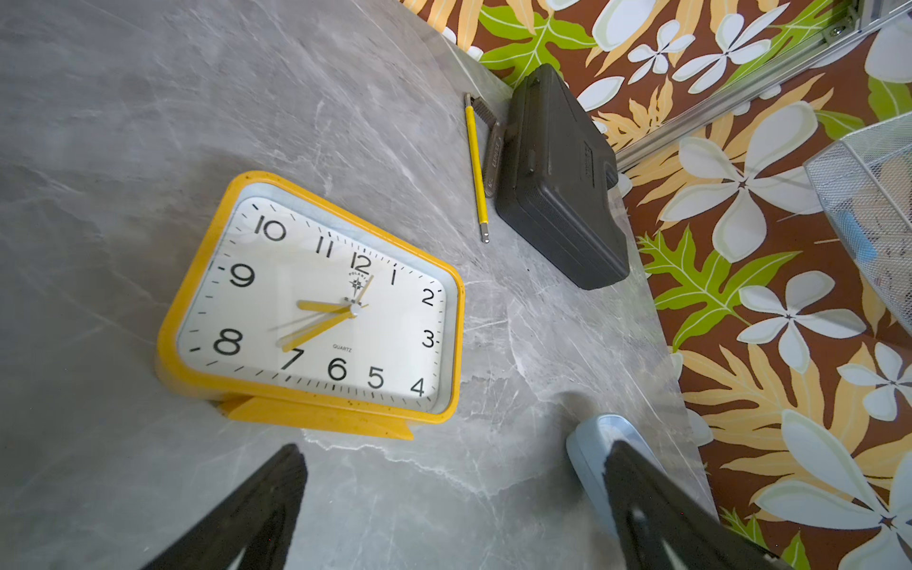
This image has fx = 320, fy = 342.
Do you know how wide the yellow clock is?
14.5 centimeters
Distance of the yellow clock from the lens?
16.1 centimeters
